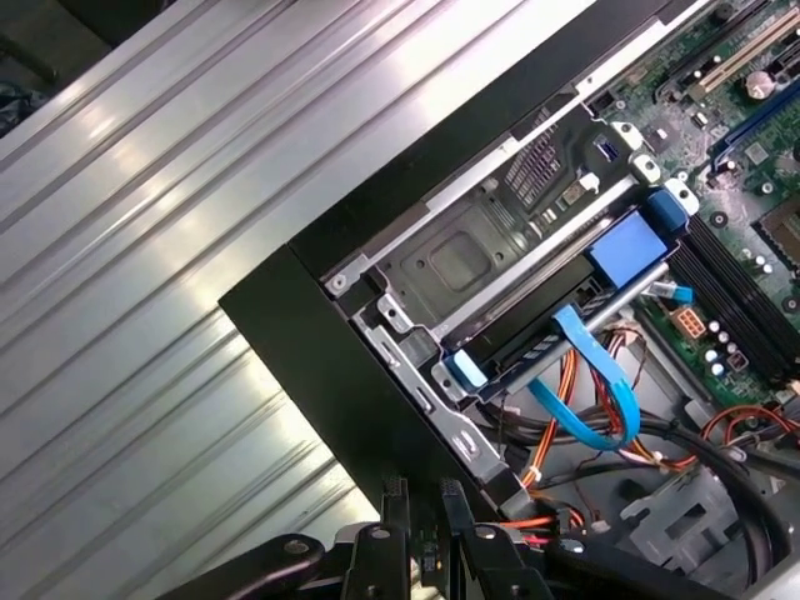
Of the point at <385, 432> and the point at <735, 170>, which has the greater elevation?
point at <385, 432>
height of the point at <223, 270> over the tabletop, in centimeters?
0.0
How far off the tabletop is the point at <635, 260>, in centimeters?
16.2
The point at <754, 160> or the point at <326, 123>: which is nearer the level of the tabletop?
point at <326, 123>
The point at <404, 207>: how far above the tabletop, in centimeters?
17.9
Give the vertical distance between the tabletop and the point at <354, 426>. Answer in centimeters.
17.8
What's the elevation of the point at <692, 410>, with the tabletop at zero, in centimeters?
1.7
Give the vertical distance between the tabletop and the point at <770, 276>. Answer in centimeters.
2.1
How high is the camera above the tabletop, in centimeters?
36.7
